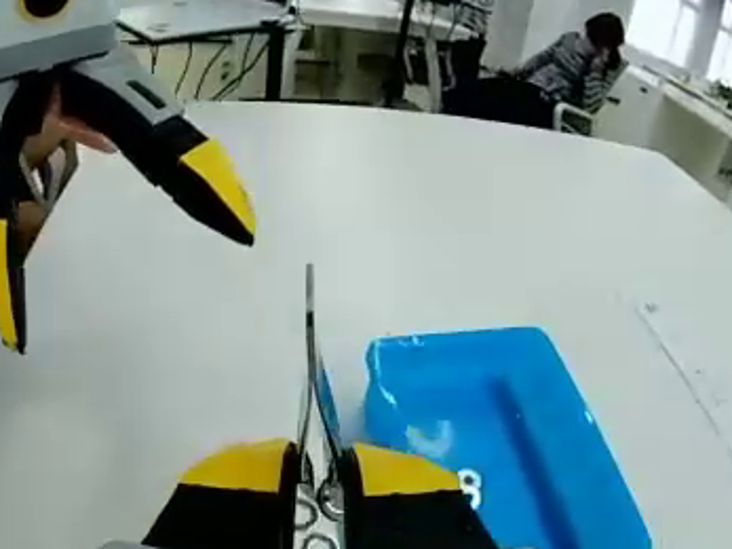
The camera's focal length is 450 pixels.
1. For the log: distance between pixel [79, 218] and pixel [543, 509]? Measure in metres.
0.446 metres.
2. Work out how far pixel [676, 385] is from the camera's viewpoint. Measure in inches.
13.0 inches.
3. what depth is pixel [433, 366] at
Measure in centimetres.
26.9 centimetres.
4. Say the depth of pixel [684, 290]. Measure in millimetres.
453 millimetres.
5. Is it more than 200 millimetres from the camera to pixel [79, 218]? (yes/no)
Yes.
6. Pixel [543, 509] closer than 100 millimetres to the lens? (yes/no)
No.
